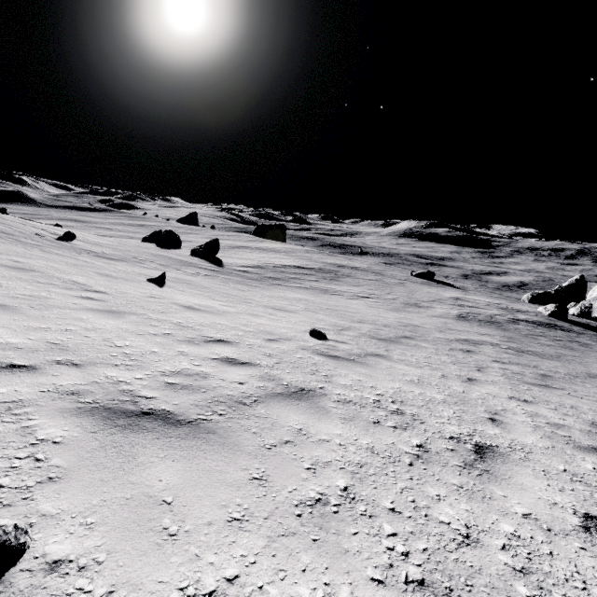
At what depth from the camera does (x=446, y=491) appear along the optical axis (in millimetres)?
2447

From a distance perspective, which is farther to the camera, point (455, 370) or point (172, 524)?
point (455, 370)

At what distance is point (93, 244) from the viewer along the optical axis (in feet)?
61.9

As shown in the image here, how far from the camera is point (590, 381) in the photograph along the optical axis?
31.5ft

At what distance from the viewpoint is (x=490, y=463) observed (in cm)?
311

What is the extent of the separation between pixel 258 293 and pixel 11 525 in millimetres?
14362

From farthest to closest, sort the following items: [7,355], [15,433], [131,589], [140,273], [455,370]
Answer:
[140,273]
[455,370]
[7,355]
[15,433]
[131,589]

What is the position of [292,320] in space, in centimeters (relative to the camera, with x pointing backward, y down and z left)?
(-1016, 75, 21)

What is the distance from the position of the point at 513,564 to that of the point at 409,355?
675 centimetres

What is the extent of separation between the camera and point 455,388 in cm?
586

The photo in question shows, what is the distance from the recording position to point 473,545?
193cm

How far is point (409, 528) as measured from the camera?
194 centimetres

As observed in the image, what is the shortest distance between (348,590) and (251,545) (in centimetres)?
51

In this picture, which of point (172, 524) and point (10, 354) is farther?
point (10, 354)

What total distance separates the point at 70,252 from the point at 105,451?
1514 cm

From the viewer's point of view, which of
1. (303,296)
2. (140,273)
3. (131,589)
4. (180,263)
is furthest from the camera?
(180,263)

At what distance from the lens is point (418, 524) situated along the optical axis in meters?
2.00

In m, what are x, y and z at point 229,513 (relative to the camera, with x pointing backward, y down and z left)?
(-1.70, 1.22, 0.39)

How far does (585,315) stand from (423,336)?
107ft

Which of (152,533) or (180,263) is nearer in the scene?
(152,533)

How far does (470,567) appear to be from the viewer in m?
1.75

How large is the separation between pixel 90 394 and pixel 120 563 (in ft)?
5.57

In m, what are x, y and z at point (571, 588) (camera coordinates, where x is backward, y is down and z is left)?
(-1.78, 1.72, -1.62)
